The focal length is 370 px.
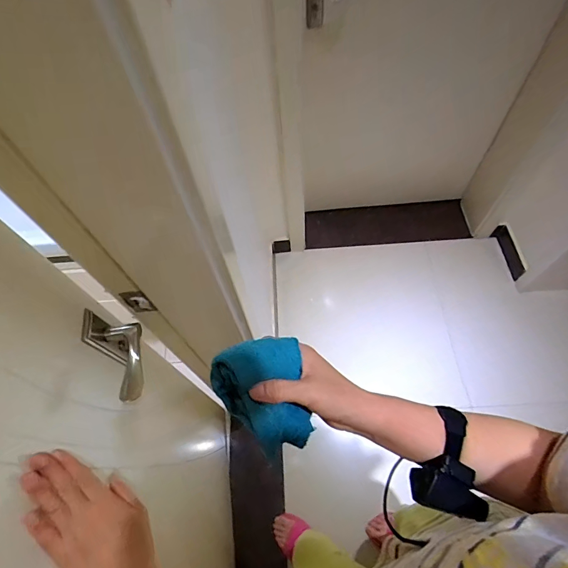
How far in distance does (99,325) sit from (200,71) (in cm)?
65.3

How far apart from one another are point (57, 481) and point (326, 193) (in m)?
2.015

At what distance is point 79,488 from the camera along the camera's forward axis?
38.1cm

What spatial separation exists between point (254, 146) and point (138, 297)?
816 mm

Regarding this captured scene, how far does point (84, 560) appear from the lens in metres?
0.354

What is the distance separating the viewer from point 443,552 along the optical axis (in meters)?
0.264

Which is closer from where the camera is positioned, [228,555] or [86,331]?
[86,331]

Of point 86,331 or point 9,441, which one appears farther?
point 86,331

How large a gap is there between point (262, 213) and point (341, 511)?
1130 millimetres

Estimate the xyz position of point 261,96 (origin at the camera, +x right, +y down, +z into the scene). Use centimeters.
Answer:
(-6.3, -53.3, 103.7)

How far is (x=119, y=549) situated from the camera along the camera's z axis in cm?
37.6

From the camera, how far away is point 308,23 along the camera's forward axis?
1163mm

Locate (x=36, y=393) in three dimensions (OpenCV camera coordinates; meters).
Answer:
(-0.306, 0.135, 0.453)

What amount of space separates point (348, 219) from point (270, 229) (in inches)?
22.32

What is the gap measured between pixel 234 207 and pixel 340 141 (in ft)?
2.351

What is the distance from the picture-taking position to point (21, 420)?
433 millimetres

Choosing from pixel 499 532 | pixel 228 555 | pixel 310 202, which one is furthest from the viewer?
pixel 310 202

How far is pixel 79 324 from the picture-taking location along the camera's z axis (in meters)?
0.506

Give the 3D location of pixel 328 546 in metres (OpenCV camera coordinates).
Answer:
(0.098, 0.583, 0.813)

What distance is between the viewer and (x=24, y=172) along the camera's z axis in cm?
35.8

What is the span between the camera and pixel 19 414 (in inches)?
16.97

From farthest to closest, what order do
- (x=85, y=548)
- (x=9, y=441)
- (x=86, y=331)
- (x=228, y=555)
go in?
(x=228, y=555) > (x=86, y=331) > (x=9, y=441) > (x=85, y=548)

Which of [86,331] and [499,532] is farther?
[86,331]
